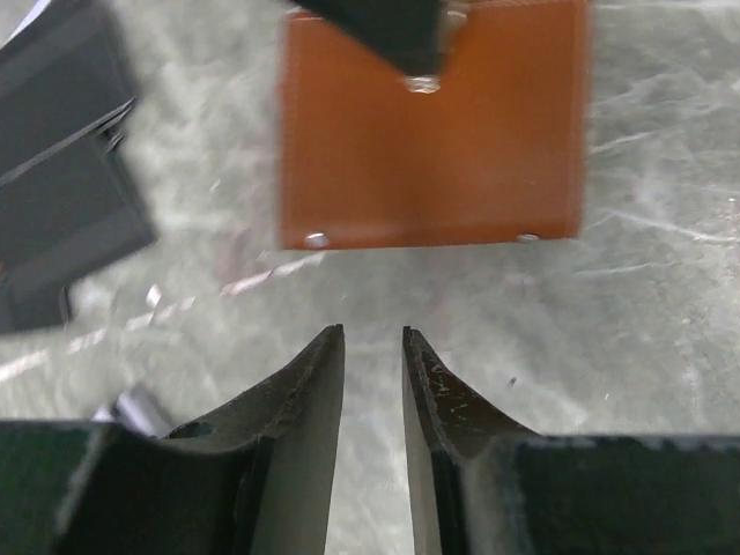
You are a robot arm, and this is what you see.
As seen in the photo, which lies farther from the camera: pixel (644, 383) or pixel (120, 197)? Answer in JSON.
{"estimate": "pixel (120, 197)"}
As seen in the photo, which lies farther from the camera: pixel (592, 379) or pixel (242, 86)? Answer in JSON.
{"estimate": "pixel (242, 86)"}
Tell me if pixel (643, 258) is nearer to the camera than 3.7 inches. Answer in JSON.
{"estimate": false}
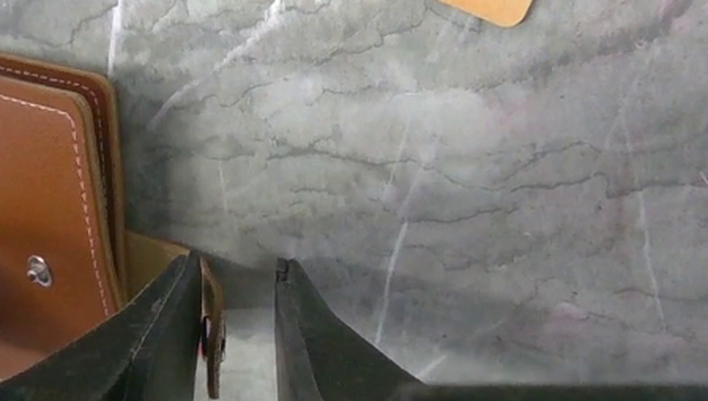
As seen in the photo, which lies farther from the camera: pixel (219, 251) or pixel (476, 199)? Answer in JSON.
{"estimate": "pixel (219, 251)"}
As seen in the photo, which lies farther from the camera: pixel (145, 242) or pixel (385, 60)? Answer in JSON.
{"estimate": "pixel (145, 242)"}
Tell me if pixel (617, 112) is nearer to the camera than 6 inches. Answer in JSON.
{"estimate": true}
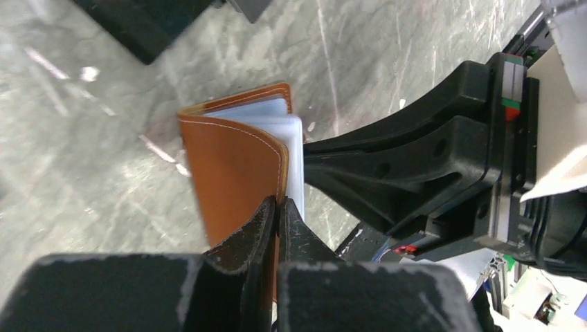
As seen in the photo, which lies farther from the camera: pixel (316, 258) or pixel (124, 23)? Answer in JSON.
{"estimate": "pixel (124, 23)"}
As seen in the photo, which lies farther from the camera: pixel (486, 180) or pixel (430, 274)? Answer in JSON.
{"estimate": "pixel (486, 180)"}
Tell me if pixel (17, 186) is nearer to the camera than 8 inches. Answer in JSON.
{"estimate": true}
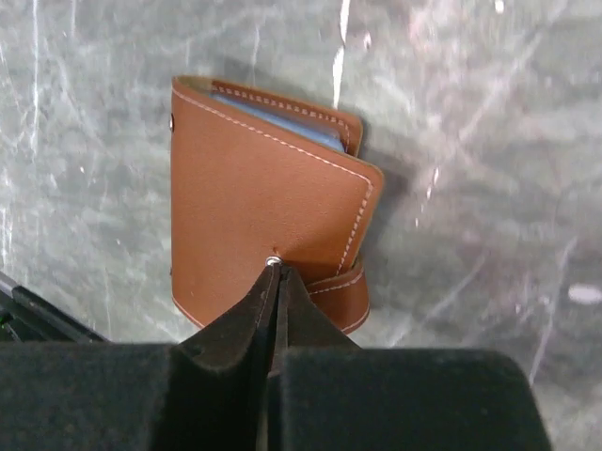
As seen in the photo, which lies farther from the camera: pixel (87, 225) or pixel (498, 222)? Answer in JSON.
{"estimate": "pixel (87, 225)"}
As seen in the photo, which lies farther from the camera: pixel (578, 73) or pixel (274, 274)? Answer in JSON.
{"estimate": "pixel (274, 274)"}
Tell me if pixel (430, 72) is nearer to the camera than 1.7 inches. Answer in JSON.
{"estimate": false}
